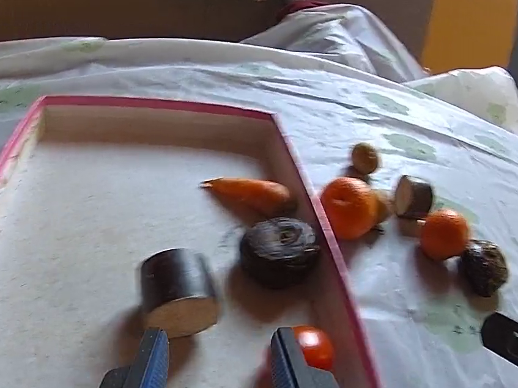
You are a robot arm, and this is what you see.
Q1. Is it correct to say that the carrot sits farther from the camera than the dark cut cylinder at <177, 290>?
A1. yes

Q2. If the robot turned its wrist camera as little as possible so that the dark cut cylinder at <177, 290> ended up dead centre, would it turn right or left?
A2. left

Q3. Listing the red tomato at <315, 346> and the dark cut cylinder at <177, 290> by position from left to right, someone accidentally reversed the order. Which ended up first, the dark cut cylinder at <177, 290> or the red tomato at <315, 346>?
A3. the red tomato

Q4. If you cut the picture in two and binned the half with the part of the pink-rimmed tray at <74, 239>, which half, left or right, did you bin?
A4. left

Q5. Suppose a person claims the dark cut cylinder at <177, 290> is farther from the lens than the carrot. Is that person wrong or right?
A5. wrong

Q6. If you slide a sheet of paper up over the printed photo from its bottom edge, which of the red tomato at <315, 346> or the carrot gets hidden first?
A6. the red tomato

